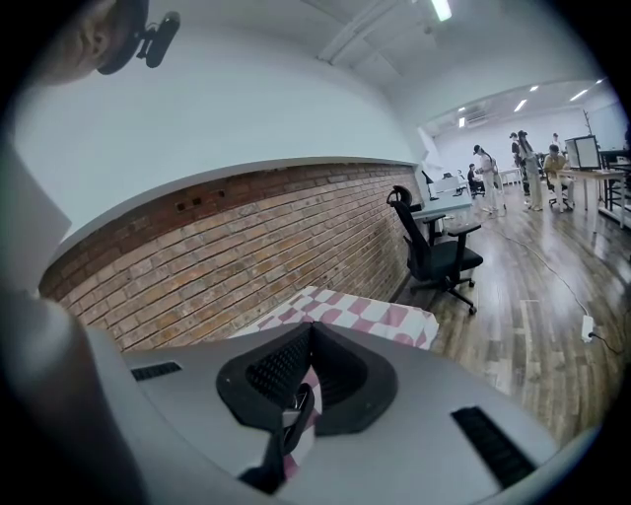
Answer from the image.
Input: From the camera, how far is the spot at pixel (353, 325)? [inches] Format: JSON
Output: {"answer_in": 16.4}
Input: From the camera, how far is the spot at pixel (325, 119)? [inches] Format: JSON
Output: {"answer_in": 33.4}
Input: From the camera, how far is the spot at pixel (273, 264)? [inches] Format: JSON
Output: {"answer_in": 29.0}
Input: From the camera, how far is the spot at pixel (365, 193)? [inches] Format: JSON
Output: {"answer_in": 48.9}
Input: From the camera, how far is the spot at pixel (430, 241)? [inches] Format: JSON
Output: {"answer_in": 52.6}
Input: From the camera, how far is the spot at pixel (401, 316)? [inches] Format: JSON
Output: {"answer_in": 14.5}
